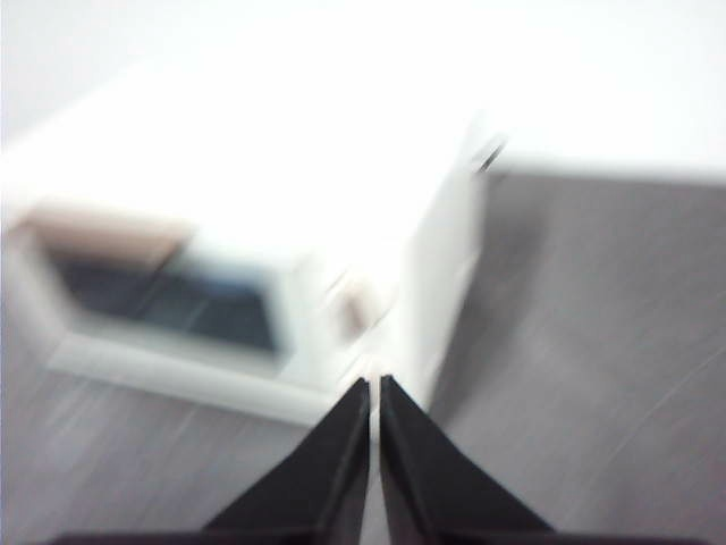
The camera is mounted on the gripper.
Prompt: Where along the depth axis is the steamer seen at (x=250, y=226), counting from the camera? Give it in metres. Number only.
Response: 0.305

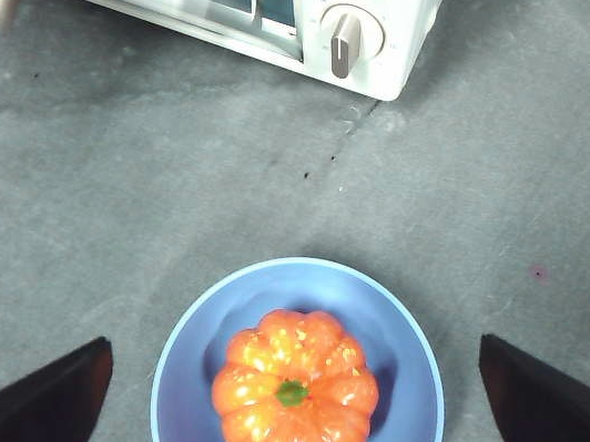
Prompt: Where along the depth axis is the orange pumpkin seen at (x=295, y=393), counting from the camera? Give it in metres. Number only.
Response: 0.226

